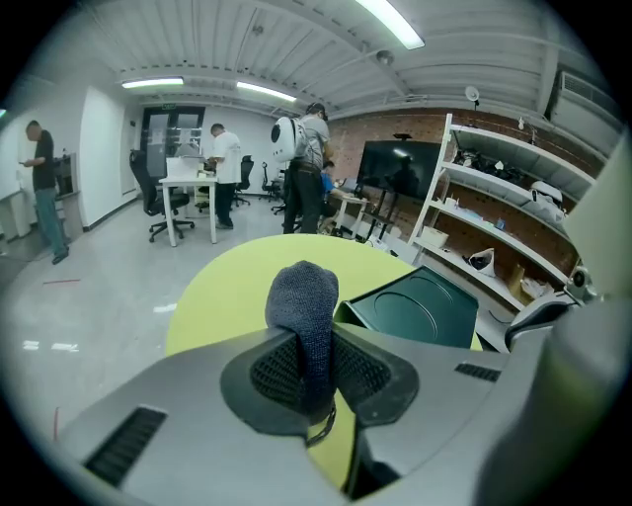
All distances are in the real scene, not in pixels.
est. distance the spot at (427, 274) to the spot at (233, 287) ... 369 mm.
Euclidean the dark cloth near (303, 296)–the spot at (252, 130) ... 5672 mm.
the spot at (445, 196) camera range ... 1618 mm.
